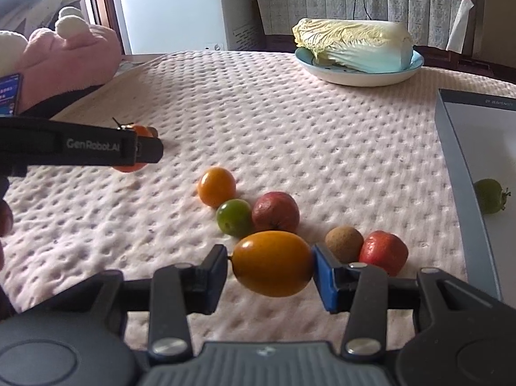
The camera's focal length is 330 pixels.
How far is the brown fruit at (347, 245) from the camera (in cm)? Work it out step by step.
True span ~ 2.5 cm
Opposite edges: (333, 228), (357, 257)
Apparent span = sqrt((357 - 333)**2 + (257 - 228)**2) = 38 px
Distance from the camera = focal length * true span / apparent span = 330 * 2.5 / 38 = 21.7 cm
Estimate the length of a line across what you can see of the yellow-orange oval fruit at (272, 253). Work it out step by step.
True span ~ 2.8 cm
Opposite edges: (272, 229), (272, 297)
Apparent span = 297 - 229 = 68 px
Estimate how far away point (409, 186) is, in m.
0.269
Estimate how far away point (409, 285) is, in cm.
8.7
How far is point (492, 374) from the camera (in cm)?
4.0
